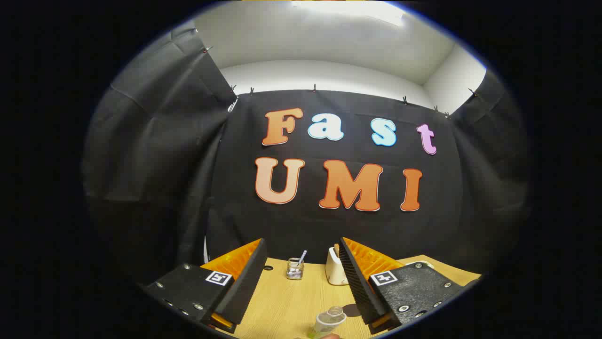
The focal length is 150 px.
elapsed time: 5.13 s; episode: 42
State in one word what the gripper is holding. Nothing
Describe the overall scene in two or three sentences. A wide-angle view looks past two gripper jaws with orange parts and square black-and-white markers toward a light wooden table with a few small items on it. Behind the table, black fabric hangs as a backdrop, decorated with large colourful letters. A white wall and ceiling are visible above.
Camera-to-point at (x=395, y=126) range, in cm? roughly 89.8 centimetres
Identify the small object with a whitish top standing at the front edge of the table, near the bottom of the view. A small bottle
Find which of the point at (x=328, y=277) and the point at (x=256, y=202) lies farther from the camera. the point at (x=256, y=202)
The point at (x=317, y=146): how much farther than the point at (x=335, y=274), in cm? roughly 41.8 centimetres
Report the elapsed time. 5.13 s
